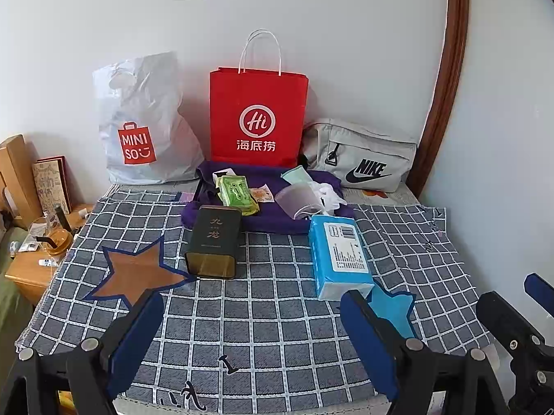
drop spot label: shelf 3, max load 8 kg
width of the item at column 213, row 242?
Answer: 8 cm.
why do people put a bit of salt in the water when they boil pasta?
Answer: it seasons the pasta while it cooks so it doesn't taste bland.
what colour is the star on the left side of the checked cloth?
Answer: it's brown with a dark blue edge.
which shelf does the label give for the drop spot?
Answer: shelf 3
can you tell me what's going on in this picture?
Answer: two dark robot grippers reach over a checked cloth with a few bags, a thick dark book-like block, a blue and white box and some small packets on it.
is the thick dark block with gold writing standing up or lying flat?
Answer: standing upright
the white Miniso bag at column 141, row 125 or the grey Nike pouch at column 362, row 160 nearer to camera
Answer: The white Miniso bag.
